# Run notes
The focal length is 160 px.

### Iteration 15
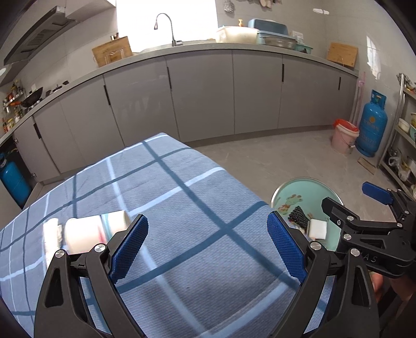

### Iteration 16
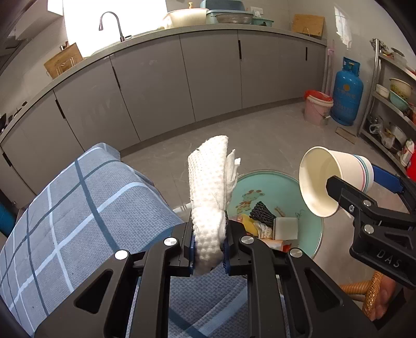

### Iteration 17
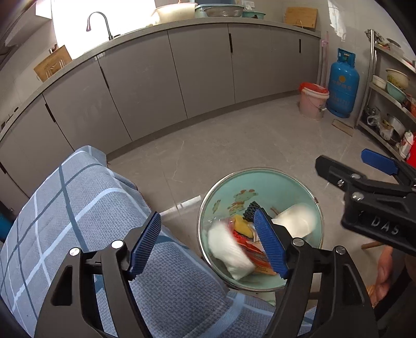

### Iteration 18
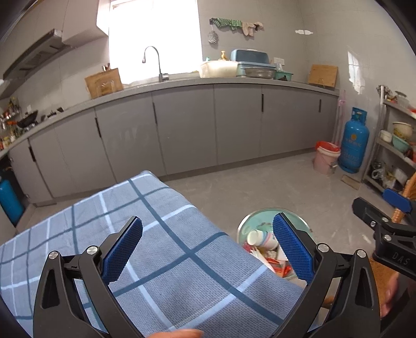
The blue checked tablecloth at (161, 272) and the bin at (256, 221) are thirty-two centimetres apart.
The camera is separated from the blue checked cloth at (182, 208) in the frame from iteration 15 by twenty-three centimetres.
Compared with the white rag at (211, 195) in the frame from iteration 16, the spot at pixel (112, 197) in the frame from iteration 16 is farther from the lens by eleven centimetres.
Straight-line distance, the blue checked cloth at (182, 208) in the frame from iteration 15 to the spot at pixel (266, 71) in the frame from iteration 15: one hundred fourteen centimetres.
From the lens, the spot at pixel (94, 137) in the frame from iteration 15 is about ninety-eight centimetres away.
